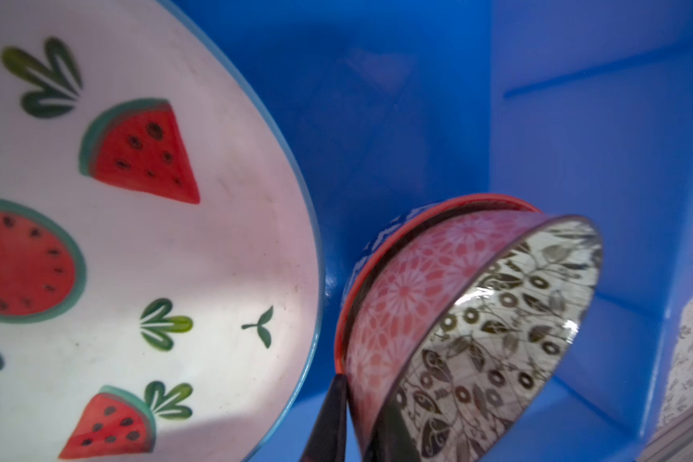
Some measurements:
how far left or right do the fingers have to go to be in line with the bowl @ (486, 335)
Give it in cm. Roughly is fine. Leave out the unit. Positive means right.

+7

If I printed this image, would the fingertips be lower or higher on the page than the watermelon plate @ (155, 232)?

lower

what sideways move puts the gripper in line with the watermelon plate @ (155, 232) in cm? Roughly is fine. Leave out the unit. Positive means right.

-7

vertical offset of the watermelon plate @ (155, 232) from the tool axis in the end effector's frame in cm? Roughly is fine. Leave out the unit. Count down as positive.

-4

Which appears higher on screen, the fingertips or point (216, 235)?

point (216, 235)

